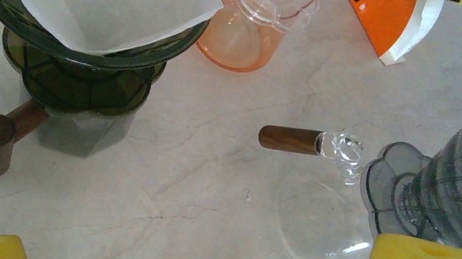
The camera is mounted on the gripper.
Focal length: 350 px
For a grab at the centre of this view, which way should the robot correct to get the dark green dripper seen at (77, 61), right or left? left
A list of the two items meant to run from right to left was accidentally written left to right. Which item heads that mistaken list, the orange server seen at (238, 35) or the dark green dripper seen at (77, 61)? the dark green dripper
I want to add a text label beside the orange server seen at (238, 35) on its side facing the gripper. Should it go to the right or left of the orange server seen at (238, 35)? left
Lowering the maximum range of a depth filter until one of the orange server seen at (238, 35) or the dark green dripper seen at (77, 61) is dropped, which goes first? the orange server
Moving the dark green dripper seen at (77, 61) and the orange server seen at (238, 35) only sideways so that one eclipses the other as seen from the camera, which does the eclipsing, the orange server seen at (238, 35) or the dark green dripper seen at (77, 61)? the dark green dripper
